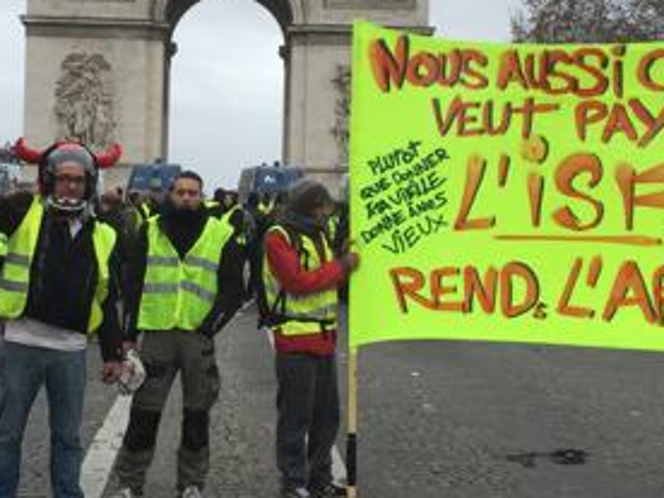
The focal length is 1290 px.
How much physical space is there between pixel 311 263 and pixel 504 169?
1.07 m

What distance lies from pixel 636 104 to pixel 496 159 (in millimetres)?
723

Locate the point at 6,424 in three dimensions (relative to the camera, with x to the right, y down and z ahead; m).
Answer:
(-1.43, 0.77, 5.63)

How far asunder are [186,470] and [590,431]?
12.0 feet

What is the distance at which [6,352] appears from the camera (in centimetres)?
572

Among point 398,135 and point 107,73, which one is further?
point 107,73

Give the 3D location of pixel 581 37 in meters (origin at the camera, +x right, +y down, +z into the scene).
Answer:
(11.30, -9.63, 59.09)

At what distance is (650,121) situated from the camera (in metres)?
6.36

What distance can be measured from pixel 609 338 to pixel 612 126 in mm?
1038

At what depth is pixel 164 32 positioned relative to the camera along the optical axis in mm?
47076

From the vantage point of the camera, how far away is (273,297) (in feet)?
21.5

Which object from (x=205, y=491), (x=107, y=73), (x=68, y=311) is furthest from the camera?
(x=107, y=73)

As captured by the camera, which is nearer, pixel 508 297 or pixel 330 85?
pixel 508 297

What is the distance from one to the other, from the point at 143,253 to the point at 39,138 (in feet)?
133

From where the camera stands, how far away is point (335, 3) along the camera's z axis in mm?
47032

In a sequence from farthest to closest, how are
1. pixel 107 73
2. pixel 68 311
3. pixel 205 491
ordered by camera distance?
pixel 107 73 > pixel 205 491 > pixel 68 311

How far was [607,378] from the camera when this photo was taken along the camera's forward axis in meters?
12.0

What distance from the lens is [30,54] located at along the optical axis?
45.8 m

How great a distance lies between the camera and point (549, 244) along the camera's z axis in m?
6.40

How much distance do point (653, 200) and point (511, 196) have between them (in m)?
0.68

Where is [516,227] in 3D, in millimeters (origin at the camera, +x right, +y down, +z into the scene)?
(907, -108, 6437)

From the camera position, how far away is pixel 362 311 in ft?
21.0

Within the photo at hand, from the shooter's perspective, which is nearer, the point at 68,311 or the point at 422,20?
the point at 68,311
